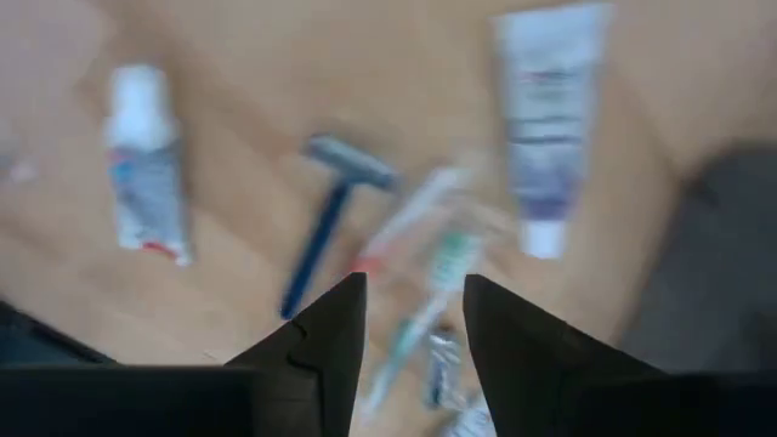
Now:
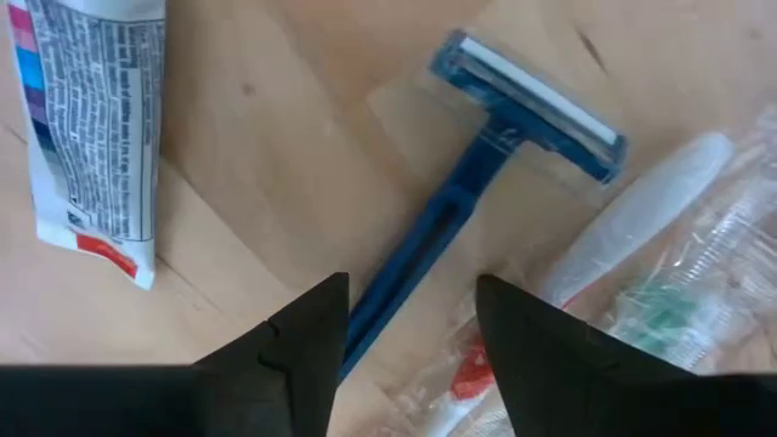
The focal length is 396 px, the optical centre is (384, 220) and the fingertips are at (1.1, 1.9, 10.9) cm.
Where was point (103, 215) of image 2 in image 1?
[156, 231]
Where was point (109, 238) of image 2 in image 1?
[160, 241]
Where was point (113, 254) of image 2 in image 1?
[163, 248]
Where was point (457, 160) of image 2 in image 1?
[330, 193]
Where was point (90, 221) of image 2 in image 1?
[149, 234]
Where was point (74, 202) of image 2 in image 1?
[141, 225]
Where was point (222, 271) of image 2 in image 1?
[226, 251]
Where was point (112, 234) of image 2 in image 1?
[161, 239]
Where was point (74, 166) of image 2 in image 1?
[142, 210]
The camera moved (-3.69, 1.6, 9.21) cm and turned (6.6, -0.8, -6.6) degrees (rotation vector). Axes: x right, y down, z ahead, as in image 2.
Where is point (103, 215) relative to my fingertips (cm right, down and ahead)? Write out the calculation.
Same point in image 1: (156, 231)
Lens distortion: small
With the camera's turn undone = (156, 231) rotated by (-6.6, 0.8, 6.6) degrees = (160, 251)
Shift in x = 160 − 103 = 57 px
Pixels from centre = 160 − 384 = -224 px
Depth = (focal length × move right − pixels from centre × move ahead) ÷ shift = (396 × (-3.69) − (-224) × 9.21) ÷ 57 = (-1461.24 − (-2063.04)) ÷ 57 = 601.8 ÷ 57 = 10.6 cm
Right of the camera = (x − centre x) × depth ÷ focal length = (103 − 384) × 10.6 ÷ 396 = -7.5 cm
Down from the camera = (y − centre y) × depth ÷ focal length = (215 − 220) × 10.6 ÷ 396 = -0.1 cm
From the fingertips = (right, down, depth) − fingertips = (-7.5, -0.1, 10.6) − (1.1, 1.9, 10.9) = (-8.6, -2.0, -0.3) cm
Between the fingers? no
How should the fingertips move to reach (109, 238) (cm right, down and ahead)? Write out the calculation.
Same point in image 1: (160, 241)
Lens distortion: small
With the camera's turn undone = (160, 241) rotated by (-6.6, 0.8, 6.6) degrees = (162, 261)
Shift in x = 162 − 109 = 53 px
Pixels from centre = 162 − 384 = -222 px
Depth = (focal length × move right − pixels from centre × move ahead) ÷ shift = (396 × (-3.69) − (-222) × 9.21) ÷ 53 = (-1461.24 − (-2044.62)) ÷ 53 = 583.38 ÷ 53 = 11.0 cm
Right of the camera = (x − centre x) × depth ÷ focal length = (109 − 384) × 11.0 ÷ 396 = -7.6 cm
Down from the camera = (y − centre y) × depth ÷ focal length = (238 − 220) × 11.0 ÷ 396 = 0.5 cm
From the fingertips = (right, down, depth) − fingertips = (-7.6, 0.5, 11.0) − (1.1, 1.9, 10.9) = (-8.7, -1.4, 0.1) cm
Between the fingers? no
